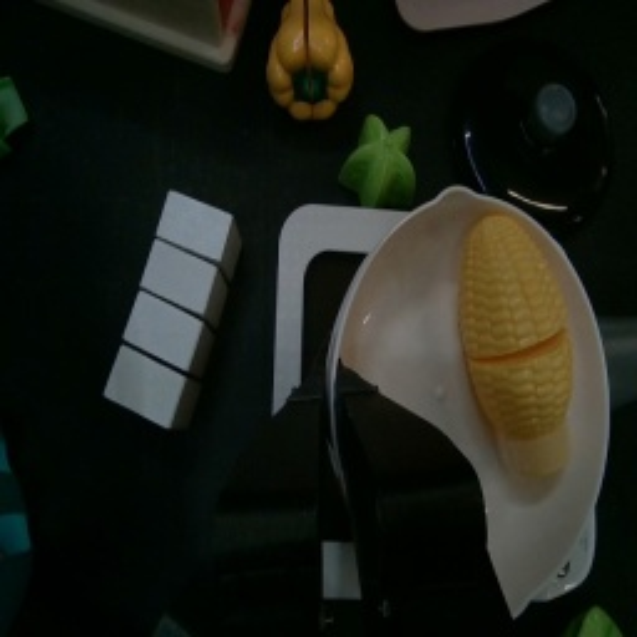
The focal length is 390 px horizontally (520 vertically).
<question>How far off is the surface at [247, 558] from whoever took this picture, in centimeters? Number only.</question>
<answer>7.0</answer>
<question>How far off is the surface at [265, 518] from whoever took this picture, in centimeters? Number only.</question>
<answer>7.1</answer>
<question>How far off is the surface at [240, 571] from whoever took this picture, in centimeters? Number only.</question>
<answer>7.0</answer>
